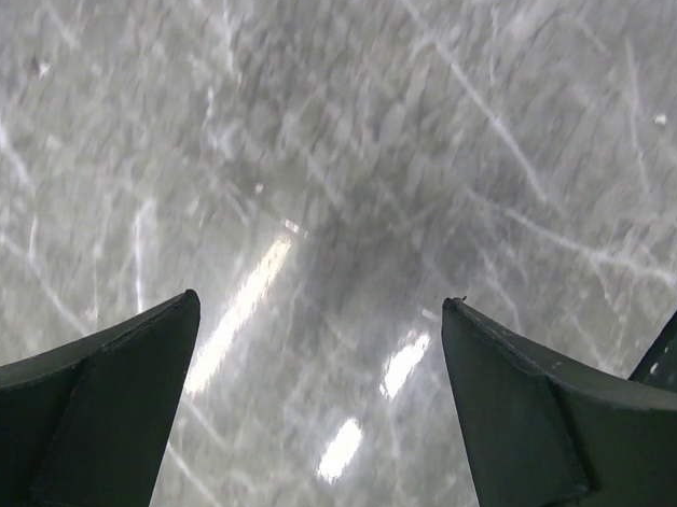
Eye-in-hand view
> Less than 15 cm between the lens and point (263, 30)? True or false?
False.
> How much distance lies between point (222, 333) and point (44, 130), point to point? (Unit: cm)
17.2 cm.
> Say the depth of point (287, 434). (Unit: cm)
26.7 cm.
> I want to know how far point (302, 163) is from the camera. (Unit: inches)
10.3 in.
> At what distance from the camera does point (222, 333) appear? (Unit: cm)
26.6 cm.
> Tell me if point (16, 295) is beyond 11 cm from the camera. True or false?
True.
